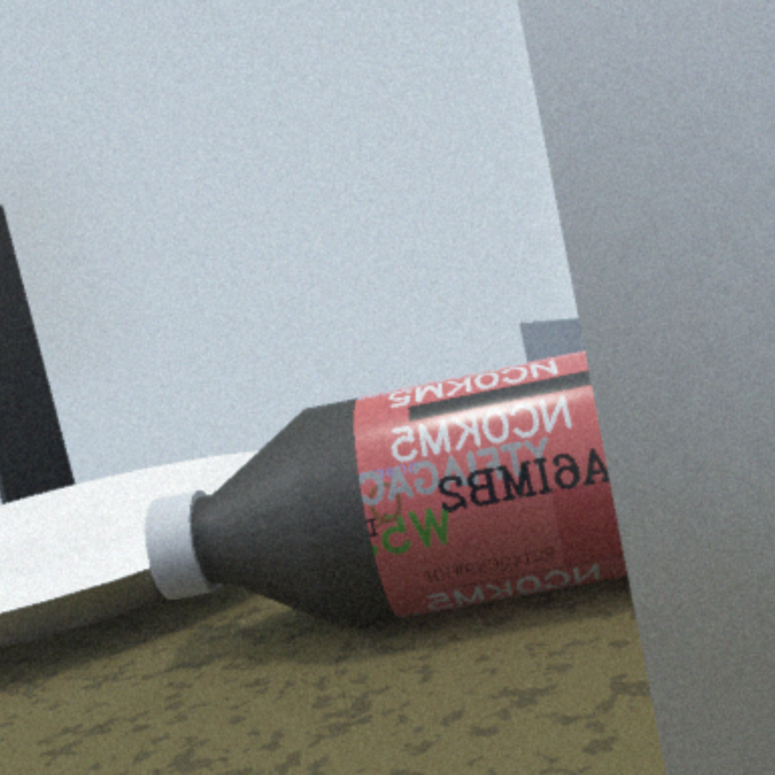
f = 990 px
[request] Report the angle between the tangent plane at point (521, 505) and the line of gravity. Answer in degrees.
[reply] 1
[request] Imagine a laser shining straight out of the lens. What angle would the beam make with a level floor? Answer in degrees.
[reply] 6
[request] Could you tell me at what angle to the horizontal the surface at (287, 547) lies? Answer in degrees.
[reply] 89
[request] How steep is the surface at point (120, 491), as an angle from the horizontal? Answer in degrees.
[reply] 25
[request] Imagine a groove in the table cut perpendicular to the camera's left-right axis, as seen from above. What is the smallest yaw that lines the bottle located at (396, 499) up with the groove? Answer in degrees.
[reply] 84
